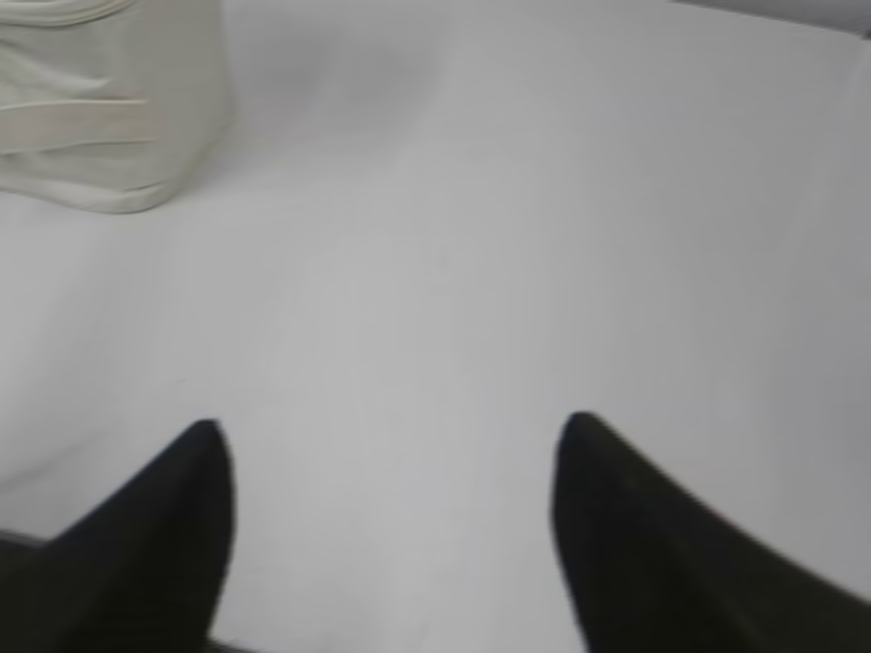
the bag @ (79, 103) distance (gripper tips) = 33 cm.
